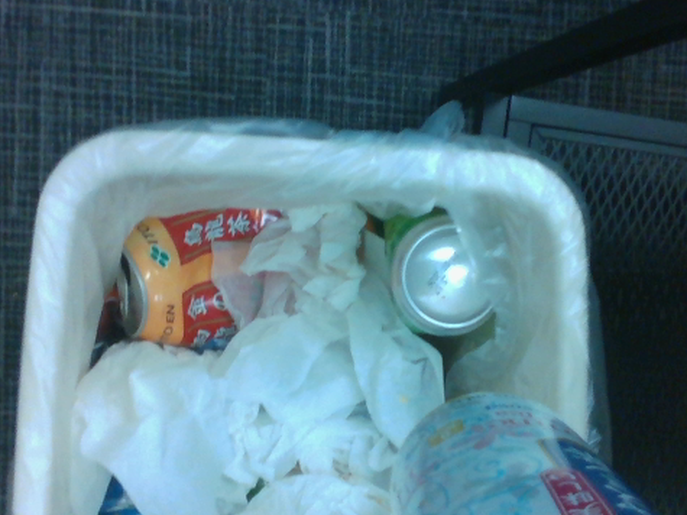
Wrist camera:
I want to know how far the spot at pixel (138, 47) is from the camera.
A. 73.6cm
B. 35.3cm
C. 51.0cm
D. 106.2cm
C

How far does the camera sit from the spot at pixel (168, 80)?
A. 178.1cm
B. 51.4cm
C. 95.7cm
B

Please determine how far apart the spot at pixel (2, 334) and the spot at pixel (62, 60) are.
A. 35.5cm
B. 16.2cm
B

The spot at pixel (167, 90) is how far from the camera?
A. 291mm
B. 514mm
B

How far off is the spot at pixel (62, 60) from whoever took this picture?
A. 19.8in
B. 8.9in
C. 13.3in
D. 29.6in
A

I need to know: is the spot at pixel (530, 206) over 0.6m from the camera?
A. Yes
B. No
B

